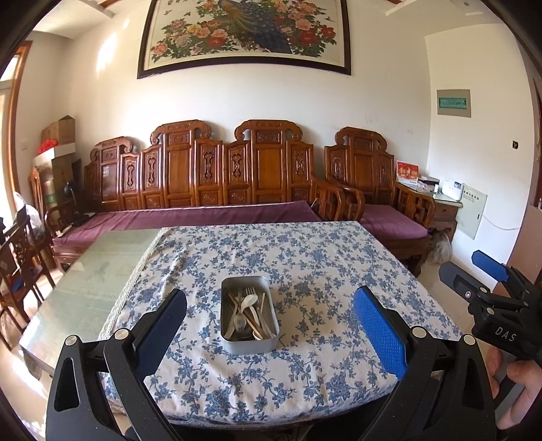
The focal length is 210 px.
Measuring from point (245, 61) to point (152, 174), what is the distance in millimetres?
1174

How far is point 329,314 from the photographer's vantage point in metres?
0.497

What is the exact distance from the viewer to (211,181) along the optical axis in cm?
151.9

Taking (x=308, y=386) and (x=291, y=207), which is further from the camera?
(x=291, y=207)

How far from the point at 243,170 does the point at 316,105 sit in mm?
809

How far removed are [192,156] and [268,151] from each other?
59.3 centimetres

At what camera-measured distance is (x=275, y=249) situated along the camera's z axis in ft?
2.567

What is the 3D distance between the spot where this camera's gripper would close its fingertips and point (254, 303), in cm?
42.8

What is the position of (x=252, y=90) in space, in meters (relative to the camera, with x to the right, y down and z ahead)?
(-0.139, -1.094, 1.357)

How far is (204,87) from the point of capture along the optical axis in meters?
1.297

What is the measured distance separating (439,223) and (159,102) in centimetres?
254.5

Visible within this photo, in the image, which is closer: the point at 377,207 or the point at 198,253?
the point at 198,253

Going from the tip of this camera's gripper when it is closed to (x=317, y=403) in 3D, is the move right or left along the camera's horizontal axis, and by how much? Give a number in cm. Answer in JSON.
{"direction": "right", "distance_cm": 8.8}

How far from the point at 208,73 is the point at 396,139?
1776mm

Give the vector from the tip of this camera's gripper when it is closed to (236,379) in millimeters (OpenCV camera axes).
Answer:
(-67, 258, 201)

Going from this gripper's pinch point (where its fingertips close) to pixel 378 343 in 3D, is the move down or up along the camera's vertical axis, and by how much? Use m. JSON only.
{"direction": "down", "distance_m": 0.020}

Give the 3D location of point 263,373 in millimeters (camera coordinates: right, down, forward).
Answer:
(-15, 287, 349)

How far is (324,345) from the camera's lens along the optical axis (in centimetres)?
41.2

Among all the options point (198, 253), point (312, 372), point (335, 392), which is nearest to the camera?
point (335, 392)

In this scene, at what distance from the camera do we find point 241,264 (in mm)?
692

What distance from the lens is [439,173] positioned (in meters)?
1.560

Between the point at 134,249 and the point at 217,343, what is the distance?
23.16 inches

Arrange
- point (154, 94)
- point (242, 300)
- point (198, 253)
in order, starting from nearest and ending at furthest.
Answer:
1. point (242, 300)
2. point (198, 253)
3. point (154, 94)

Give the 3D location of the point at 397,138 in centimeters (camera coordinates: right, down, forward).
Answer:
(121.8, -88.4, 159.5)

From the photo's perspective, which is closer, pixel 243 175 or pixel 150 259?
pixel 150 259

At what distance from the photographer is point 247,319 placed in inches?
18.06

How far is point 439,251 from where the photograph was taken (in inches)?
57.43
